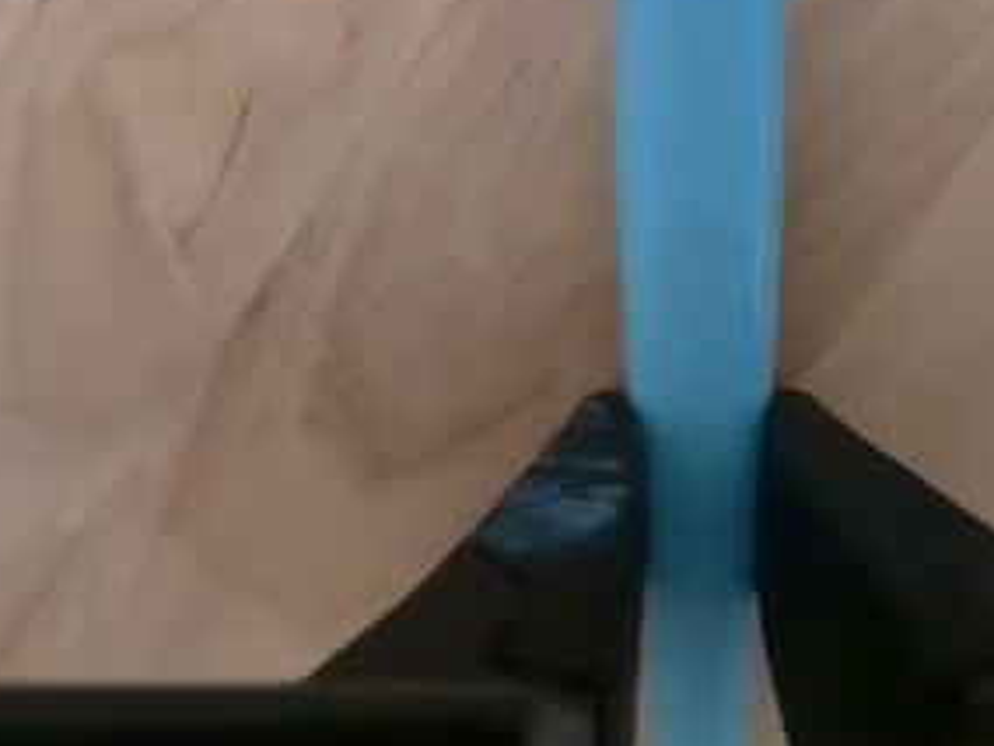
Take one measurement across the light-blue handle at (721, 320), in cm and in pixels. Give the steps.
True size ≈ 1.3 cm
Edge pixels: (624, 320), (775, 320)
Size in pixels = 775 − 624 = 151 px
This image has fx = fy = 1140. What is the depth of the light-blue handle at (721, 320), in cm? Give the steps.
Depth = focal length × true size / size in pixels = 1140 × 1.3 / 151 = 9.8 cm
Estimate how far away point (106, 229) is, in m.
0.111
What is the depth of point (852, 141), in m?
0.104
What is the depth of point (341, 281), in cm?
10.9
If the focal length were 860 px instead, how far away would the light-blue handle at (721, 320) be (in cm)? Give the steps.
Depth = focal length × true size / size in pixels = 860 × 1.3 / 151 = 7.4 cm
